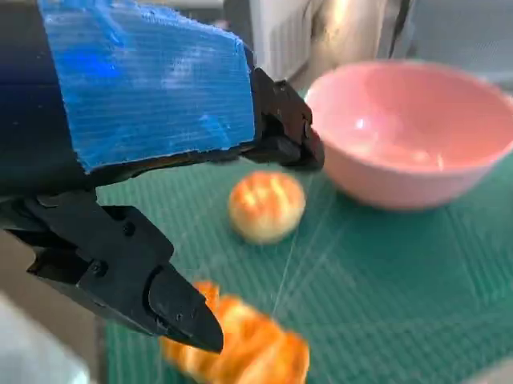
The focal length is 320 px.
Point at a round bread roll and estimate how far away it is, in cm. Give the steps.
Position in the image: (266, 207)
Endpoints: (228, 208), (304, 208)
Size in pixels = 304 - 228 = 76 px
Real size ≈ 7.5 cm
Distance from the camera = focal length × real size / size in pixels = 320 × 7.5 / 76 = 31.6 cm
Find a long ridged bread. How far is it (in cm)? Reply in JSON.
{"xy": [240, 344], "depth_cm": 20.4}
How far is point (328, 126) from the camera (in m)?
0.369
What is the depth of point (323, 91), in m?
0.354
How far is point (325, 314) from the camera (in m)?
0.261
